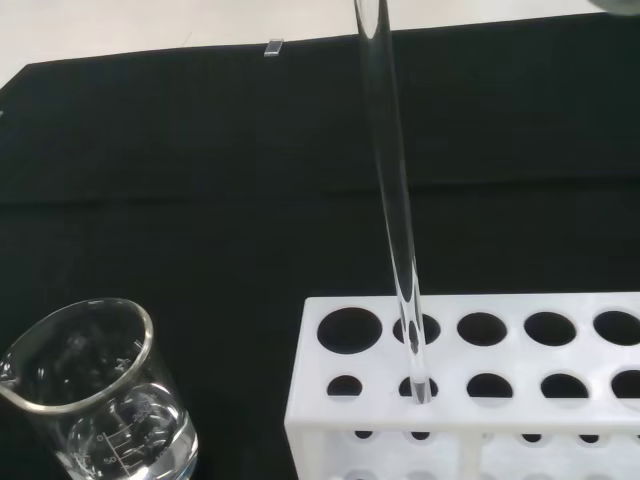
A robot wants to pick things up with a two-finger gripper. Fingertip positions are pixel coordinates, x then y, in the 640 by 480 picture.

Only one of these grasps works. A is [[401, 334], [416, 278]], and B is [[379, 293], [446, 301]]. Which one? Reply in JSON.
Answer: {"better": "B", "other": "too_narrow"}

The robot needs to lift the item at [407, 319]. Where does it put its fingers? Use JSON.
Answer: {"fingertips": [[374, 306], [443, 303]]}

